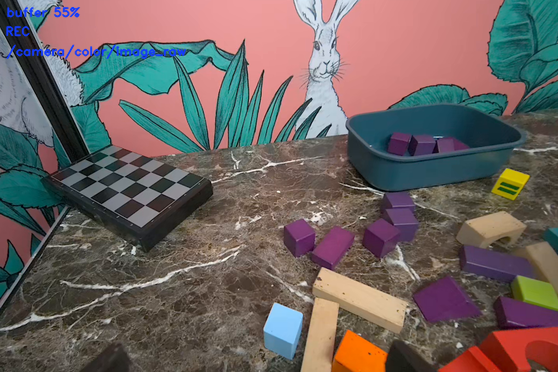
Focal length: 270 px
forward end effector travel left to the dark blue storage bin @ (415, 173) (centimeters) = 30.9
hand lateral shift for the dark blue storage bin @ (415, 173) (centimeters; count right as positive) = 23.9
